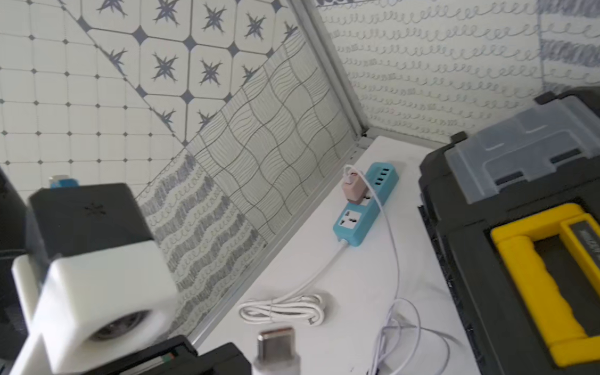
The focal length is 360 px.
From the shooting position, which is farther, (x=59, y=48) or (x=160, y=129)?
(x=160, y=129)

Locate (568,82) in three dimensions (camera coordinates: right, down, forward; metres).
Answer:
(0.319, -0.114, 0.469)

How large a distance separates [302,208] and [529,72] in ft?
1.55

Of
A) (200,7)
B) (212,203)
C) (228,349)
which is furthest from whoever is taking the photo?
(212,203)

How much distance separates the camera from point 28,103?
1.622 feet

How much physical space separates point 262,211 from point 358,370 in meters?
0.39

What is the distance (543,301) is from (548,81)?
308 mm

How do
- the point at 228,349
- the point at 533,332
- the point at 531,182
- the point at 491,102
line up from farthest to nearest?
the point at 491,102 > the point at 531,182 > the point at 533,332 > the point at 228,349

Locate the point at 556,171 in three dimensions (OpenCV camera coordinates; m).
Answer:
(0.234, -0.011, 0.353)

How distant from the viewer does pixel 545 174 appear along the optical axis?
0.36 m

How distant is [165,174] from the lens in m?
0.64

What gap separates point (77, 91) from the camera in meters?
0.53

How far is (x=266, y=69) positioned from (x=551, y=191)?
51.7 centimetres

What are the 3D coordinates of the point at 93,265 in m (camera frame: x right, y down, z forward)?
(-0.060, 0.021, 0.099)

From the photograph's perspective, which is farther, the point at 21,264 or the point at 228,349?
the point at 228,349

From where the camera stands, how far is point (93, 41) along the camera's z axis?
0.53m

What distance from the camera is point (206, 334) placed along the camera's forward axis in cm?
68.0

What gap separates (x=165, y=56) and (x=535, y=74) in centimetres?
53.3

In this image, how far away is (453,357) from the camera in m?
0.46

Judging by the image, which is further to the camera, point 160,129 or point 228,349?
point 160,129

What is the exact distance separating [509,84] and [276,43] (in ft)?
1.31

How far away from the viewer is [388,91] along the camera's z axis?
28.95 inches

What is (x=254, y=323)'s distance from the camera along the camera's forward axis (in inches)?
24.85
